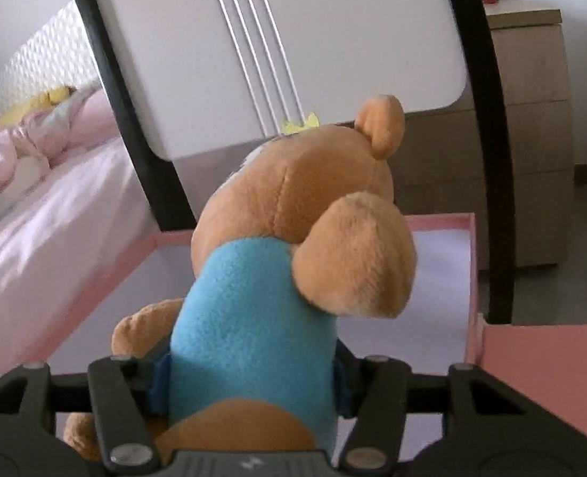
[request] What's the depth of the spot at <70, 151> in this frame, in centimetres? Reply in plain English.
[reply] The depth of the spot at <70, 151> is 87.8 cm.
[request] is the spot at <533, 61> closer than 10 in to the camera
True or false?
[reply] false
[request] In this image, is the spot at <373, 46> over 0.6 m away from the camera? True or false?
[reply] false
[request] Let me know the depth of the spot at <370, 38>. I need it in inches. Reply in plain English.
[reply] The camera is separated from the spot at <370, 38> by 9.8 in.
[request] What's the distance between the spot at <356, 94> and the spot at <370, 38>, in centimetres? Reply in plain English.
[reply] The straight-line distance between the spot at <356, 94> and the spot at <370, 38> is 4.3 cm.
